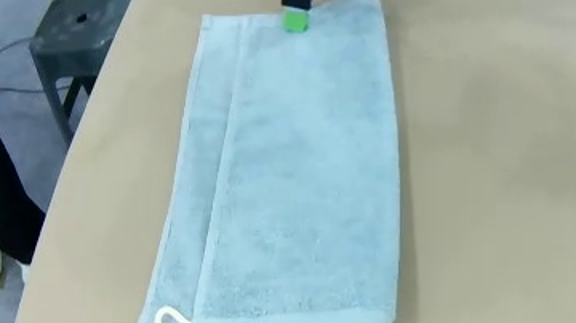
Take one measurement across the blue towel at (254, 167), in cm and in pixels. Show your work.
Actual size ≈ 18.5 cm
Edge pixels: (176, 164), (397, 175)
Apparent size = √((397 − 176)² + (175 − 164)²) = 221 px
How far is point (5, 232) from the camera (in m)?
1.19
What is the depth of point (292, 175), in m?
0.47
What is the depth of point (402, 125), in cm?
49.4
